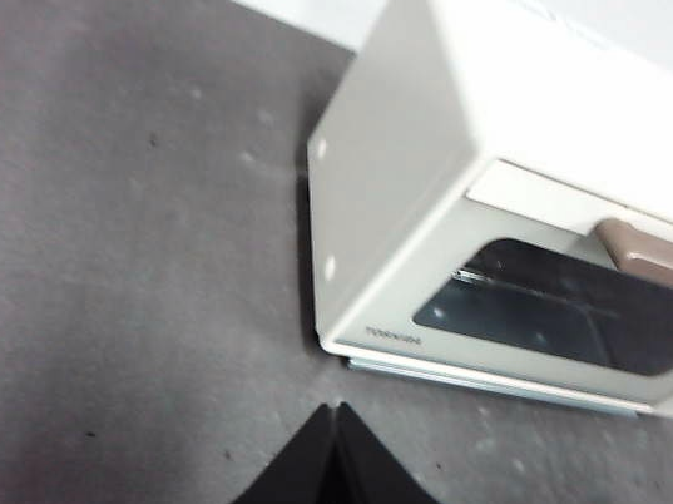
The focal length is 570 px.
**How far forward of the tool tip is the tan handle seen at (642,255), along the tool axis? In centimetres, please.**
15.1

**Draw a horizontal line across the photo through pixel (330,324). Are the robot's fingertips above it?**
no

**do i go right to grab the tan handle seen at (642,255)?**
yes

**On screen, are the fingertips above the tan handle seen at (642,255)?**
no

